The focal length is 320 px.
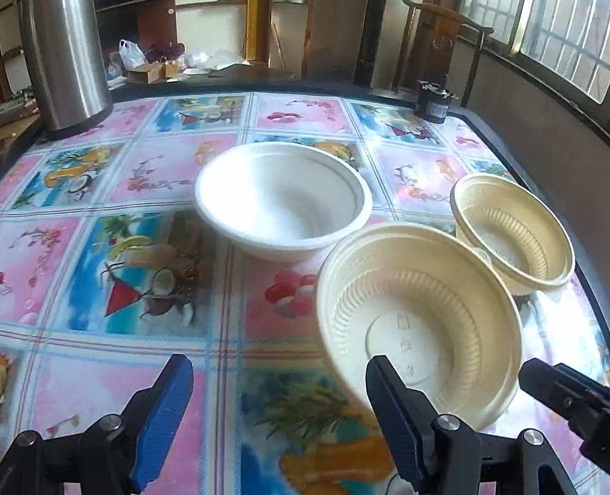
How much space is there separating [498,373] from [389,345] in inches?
3.06

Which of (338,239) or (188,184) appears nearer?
(338,239)

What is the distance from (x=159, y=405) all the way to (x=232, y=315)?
0.13m

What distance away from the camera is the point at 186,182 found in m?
0.29

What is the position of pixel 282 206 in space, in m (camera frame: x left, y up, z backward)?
(0.020, 0.037, -0.280)

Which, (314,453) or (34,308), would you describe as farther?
(34,308)

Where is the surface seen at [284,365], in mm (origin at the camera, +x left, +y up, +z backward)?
(12, -72, -183)

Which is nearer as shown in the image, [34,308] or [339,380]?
[339,380]

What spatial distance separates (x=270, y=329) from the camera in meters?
0.20

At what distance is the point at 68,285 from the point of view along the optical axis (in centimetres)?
19.9

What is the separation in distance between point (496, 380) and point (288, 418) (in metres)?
0.13

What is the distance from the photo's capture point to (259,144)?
10.36 inches

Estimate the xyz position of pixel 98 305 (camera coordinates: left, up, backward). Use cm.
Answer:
(15.0, -3.9, -19.2)

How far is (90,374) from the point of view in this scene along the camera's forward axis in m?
0.16

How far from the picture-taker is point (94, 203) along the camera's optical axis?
0.27 meters

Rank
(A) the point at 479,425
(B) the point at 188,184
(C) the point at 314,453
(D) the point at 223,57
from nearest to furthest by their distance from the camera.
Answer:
(A) the point at 479,425 → (C) the point at 314,453 → (B) the point at 188,184 → (D) the point at 223,57

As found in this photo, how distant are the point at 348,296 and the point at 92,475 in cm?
18.6

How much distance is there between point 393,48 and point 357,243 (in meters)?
1.78

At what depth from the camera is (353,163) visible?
0.35 m

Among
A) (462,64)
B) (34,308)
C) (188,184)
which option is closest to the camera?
(34,308)

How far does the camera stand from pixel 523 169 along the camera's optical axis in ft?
1.41

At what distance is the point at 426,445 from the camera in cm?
6.4

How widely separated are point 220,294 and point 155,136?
0.26 metres
